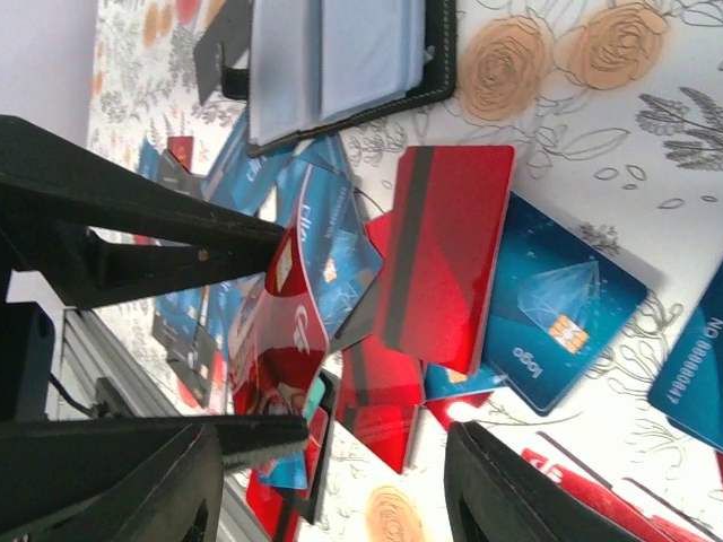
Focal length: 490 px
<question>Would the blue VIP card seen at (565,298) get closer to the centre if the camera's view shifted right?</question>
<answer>yes</answer>
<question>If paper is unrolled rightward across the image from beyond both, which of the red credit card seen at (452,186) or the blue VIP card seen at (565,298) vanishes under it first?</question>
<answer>the red credit card</answer>
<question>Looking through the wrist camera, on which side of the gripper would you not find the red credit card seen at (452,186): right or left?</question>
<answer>left</answer>
